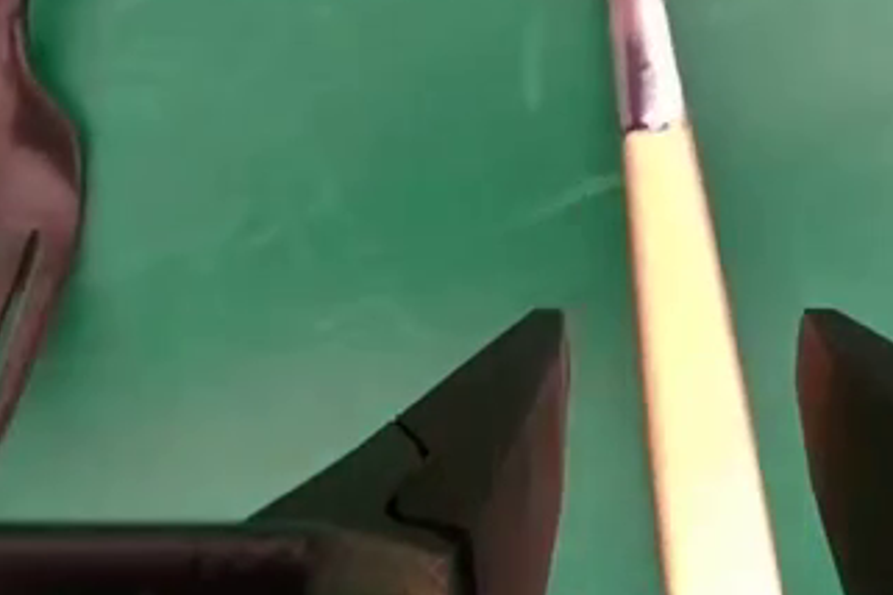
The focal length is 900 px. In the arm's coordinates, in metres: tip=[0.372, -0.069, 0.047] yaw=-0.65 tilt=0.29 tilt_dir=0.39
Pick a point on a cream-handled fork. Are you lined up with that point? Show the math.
Cream-handled fork: pixel (649, 168)
Spot straight below the gripper: (599, 269)
Gap right in the image ≈ 0.007 m
Gap up in the image ≈ 0.018 m
Image right, in the arm's axes = (cos(yaw), sin(yaw)) = (cos(-0.65), sin(-0.65)) = (0.796, -0.605)
Image up, in the arm's axes = (-sin(yaw), cos(yaw)) = (0.605, 0.796)
Move = gap right × image right + gap up × image up = 0.007 × (0.796, -0.605) + 0.018 × (0.605, 0.796) = (0.016, 0.010) m
New position = tip + move = (0.372, -0.069) + (0.016, 0.010) = (0.388, -0.059) m
Length of the move = √(0.016² + 0.010²) = 0.019 m
Lined up (within 0.02 m)? 0.019 < 0.02, so yes
